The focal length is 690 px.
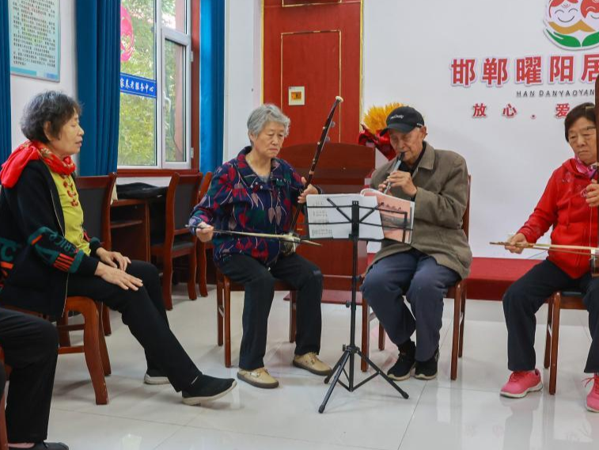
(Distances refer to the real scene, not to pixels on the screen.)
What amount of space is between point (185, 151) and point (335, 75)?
1479 mm

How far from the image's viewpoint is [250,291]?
294 centimetres

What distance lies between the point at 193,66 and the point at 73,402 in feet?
12.9

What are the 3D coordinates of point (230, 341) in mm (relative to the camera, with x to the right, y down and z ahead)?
(-329, 556, 3269)

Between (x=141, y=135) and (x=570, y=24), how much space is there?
11.3 ft

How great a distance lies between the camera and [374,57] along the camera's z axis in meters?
5.86

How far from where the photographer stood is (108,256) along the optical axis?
8.94 feet

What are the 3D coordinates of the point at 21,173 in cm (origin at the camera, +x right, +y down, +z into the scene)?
(-100, -19, 243)

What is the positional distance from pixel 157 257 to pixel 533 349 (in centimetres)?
259

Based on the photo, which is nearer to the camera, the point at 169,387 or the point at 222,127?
the point at 169,387

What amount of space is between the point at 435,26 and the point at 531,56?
31.2 inches

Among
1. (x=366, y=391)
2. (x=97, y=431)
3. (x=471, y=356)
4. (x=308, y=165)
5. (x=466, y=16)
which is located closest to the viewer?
(x=97, y=431)

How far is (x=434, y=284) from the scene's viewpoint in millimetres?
2896

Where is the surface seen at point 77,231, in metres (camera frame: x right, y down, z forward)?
(-0.86, 0.03, 2.63)

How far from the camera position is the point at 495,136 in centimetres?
560

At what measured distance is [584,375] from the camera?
314 centimetres

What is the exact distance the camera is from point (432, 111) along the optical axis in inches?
226

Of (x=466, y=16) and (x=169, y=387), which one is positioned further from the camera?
(x=466, y=16)

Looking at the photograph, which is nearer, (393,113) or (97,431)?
(97,431)

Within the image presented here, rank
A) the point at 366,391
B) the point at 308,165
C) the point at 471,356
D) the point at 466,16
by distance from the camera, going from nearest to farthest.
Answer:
the point at 366,391 < the point at 471,356 < the point at 308,165 < the point at 466,16

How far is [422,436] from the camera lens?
2.41m

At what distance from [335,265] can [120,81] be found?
2.00m

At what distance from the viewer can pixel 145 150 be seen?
5.43m
